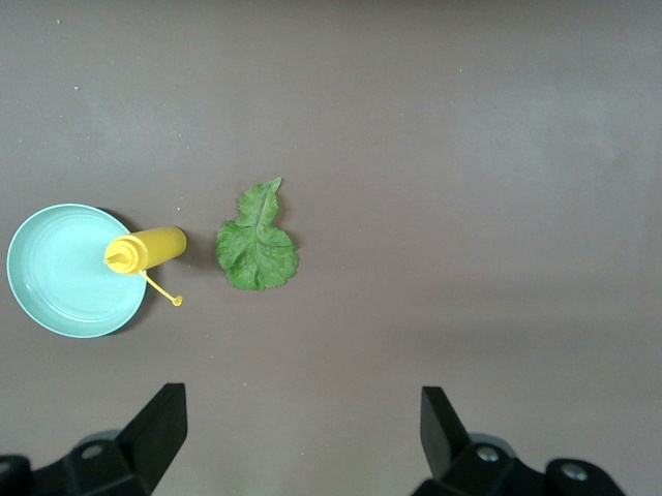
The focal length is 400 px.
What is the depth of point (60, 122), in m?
0.569
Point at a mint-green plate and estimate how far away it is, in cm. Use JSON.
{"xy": [63, 284], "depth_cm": 59.7}
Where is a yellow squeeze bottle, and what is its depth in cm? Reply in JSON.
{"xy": [137, 252], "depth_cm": 44.9}
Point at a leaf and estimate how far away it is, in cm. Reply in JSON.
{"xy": [256, 255], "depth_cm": 59.4}
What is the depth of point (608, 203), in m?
0.604
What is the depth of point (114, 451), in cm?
10.9
